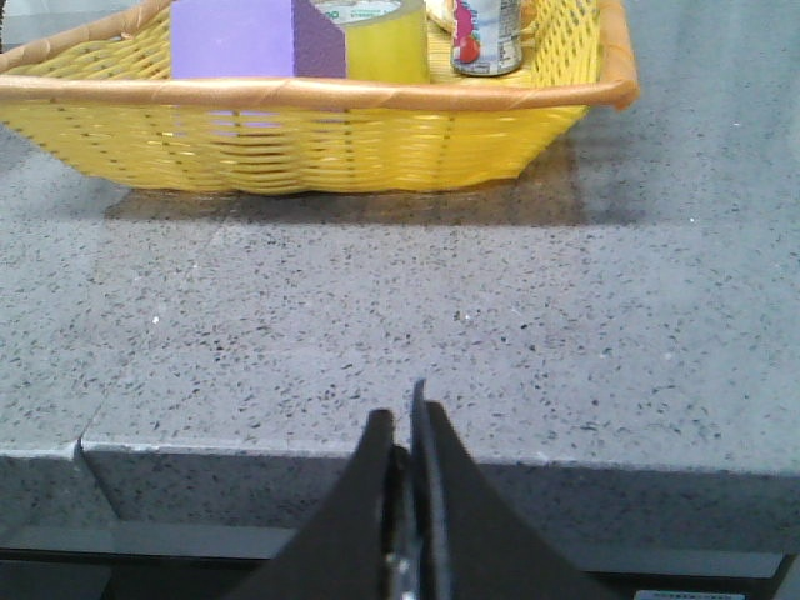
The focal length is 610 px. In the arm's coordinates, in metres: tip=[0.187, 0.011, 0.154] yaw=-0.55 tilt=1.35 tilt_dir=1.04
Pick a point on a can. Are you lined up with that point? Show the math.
Can: at (488, 35)
Spot straight below the gripper: (428, 593)
Gap right in the picture ≈ 0.057 m
Gap up in the picture ≈ 0.336 m
Picture right, in the arm's axes = (cos(yaw), sin(yaw)) = (cos(-0.55), sin(-0.55)) = (0.853, -0.523)
Picture up, in the arm's axes = (-sin(yaw), cos(yaw)) = (0.523, 0.853)
Move = gap right × picture right + gap up × picture up = 0.057 × (0.853, -0.523) + 0.336 × (0.523, 0.853) = (0.224, 0.257) m
Target = tip + move = (0.187, 0.011) + (0.224, 0.257) = (0.411, 0.268) m
Length of the move = √(0.224² + 0.257²) = 0.341 m
Lined up (within 0.02 m)? 0.341 ≥ 0.02, so no
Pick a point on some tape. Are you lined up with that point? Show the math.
Tape: at (385, 38)
Spot straight below the gripper: (428, 593)
Gap right in the picture ≈ -0.007 m
Gap up in the picture ≈ 0.283 m
Picture right, in the arm's axes = (cos(yaw), sin(yaw)) = (cos(-0.55), sin(-0.55)) = (0.853, -0.523)
Picture up, in the arm's axes = (-sin(yaw), cos(yaw)) = (0.523, 0.853)
Move = gap right × picture right + gap up × picture up = -0.007 × (0.853, -0.523) + 0.283 × (0.523, 0.853) = (0.142, 0.245) m
Target = tip + move = (0.187, 0.011) + (0.142, 0.245) = (0.329, 0.256) m
Length of the move = √(0.142² + 0.245²) = 0.283 m
Lined up (within 0.02 m)? 0.283 ≥ 0.02, so no
